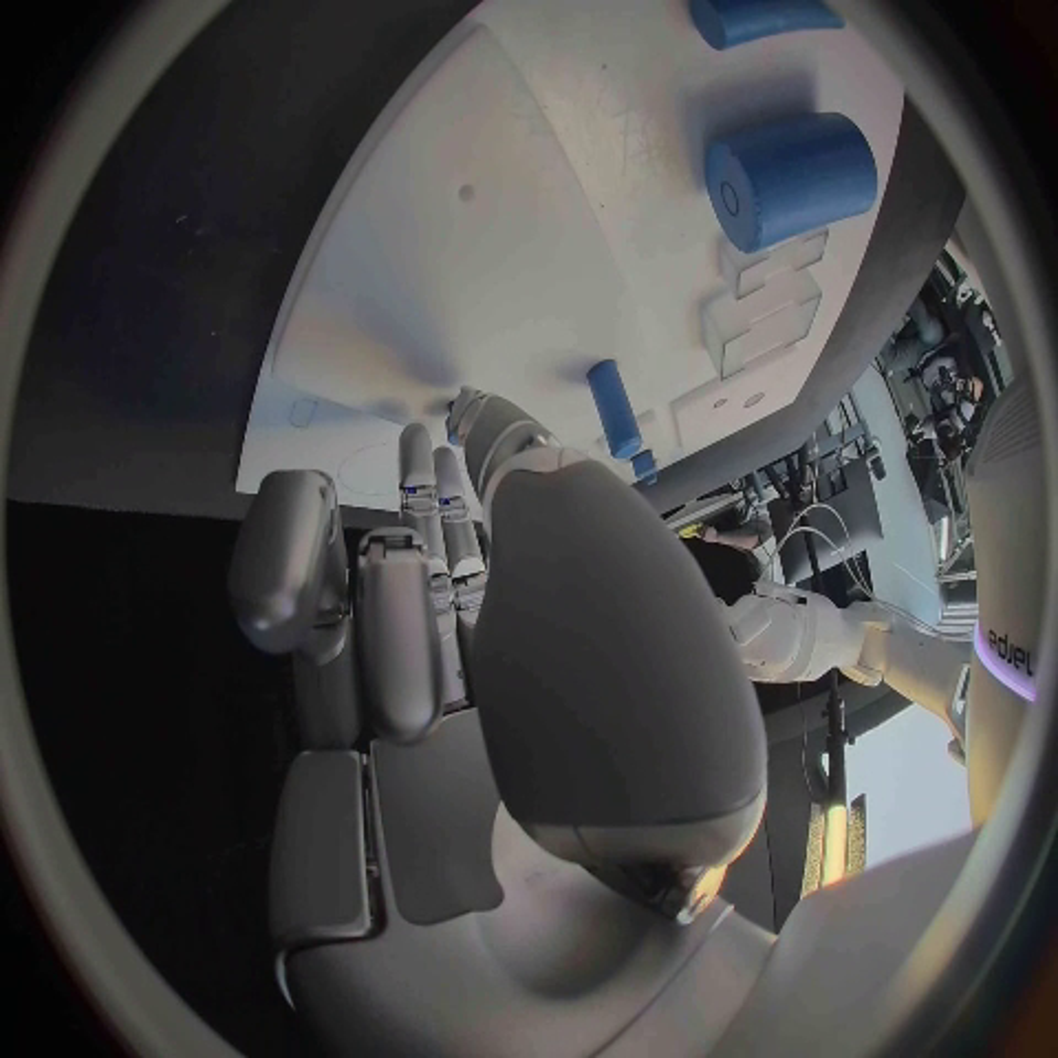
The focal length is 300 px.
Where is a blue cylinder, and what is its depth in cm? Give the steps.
Pixel: (611, 397)
Opposite edges: (600, 365), (629, 455)
Size in pixels = sqrt((629 - 600)**2 + (455 - 365)**2) = 95 px
True size ~ 4.0 cm
Distance from the camera = focal length * true size / size in pixels = 300 * 4.0 / 95 = 12.6 cm
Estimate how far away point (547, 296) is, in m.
0.103
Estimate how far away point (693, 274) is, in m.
0.104
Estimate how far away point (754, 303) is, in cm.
10.4
